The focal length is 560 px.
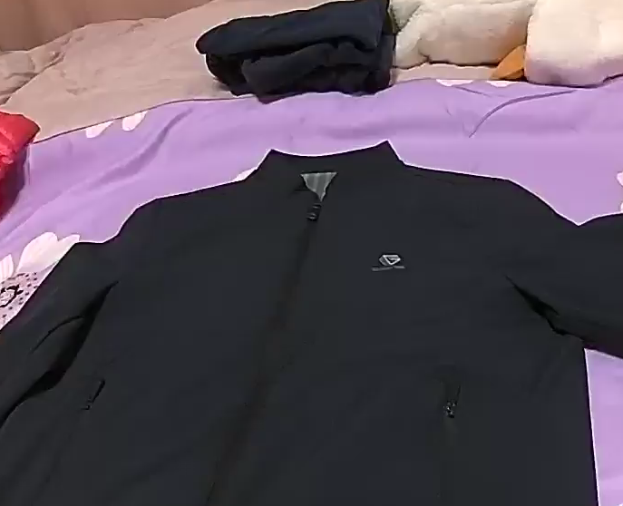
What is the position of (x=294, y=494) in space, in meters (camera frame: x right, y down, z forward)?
(-0.015, 0.168, 0.366)

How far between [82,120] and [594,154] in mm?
867

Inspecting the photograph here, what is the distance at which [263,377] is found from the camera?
0.48 meters

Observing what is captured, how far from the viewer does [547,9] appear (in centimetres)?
73.5

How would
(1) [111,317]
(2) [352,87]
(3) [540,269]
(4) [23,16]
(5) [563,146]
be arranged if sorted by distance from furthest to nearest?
(4) [23,16] > (2) [352,87] > (5) [563,146] > (1) [111,317] > (3) [540,269]

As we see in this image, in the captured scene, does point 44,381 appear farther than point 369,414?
Yes

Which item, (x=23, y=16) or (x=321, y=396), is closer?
(x=321, y=396)

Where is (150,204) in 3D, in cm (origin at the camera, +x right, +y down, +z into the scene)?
(-21.9, -7.1, 74.2)

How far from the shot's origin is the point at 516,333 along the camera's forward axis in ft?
1.50

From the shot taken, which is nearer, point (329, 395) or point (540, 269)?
point (329, 395)

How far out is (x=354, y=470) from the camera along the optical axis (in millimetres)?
375

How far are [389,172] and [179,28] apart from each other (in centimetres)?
88.5

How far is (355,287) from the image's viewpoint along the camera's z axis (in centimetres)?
54.7

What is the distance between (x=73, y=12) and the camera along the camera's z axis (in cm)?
154.0

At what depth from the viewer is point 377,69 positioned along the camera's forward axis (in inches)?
32.08

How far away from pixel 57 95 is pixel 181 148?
550 mm

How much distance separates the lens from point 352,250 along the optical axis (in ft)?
1.97

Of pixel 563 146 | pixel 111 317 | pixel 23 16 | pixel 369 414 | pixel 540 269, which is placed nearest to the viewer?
pixel 369 414

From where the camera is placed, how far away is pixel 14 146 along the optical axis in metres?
0.92

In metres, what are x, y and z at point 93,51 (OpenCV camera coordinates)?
(-0.586, -0.558, 1.357)

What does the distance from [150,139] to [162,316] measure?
1.390 ft

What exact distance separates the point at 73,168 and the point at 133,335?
1.610 feet

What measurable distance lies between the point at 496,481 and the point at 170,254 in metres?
0.44
